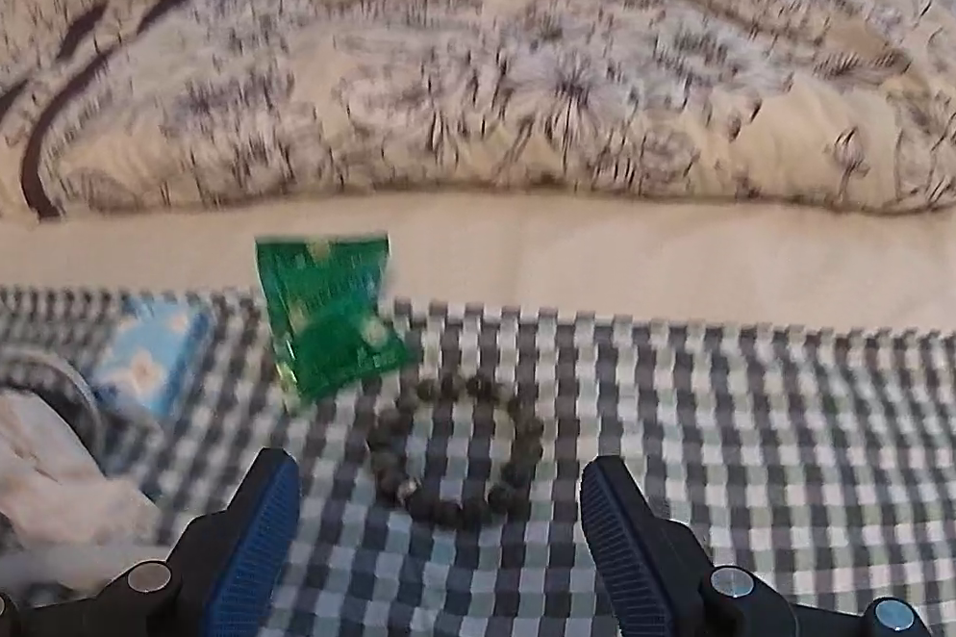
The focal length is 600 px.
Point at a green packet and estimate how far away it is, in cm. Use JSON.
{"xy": [333, 338], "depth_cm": 28.1}
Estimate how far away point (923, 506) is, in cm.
19.1
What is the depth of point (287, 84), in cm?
39.6
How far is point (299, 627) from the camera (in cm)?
19.6
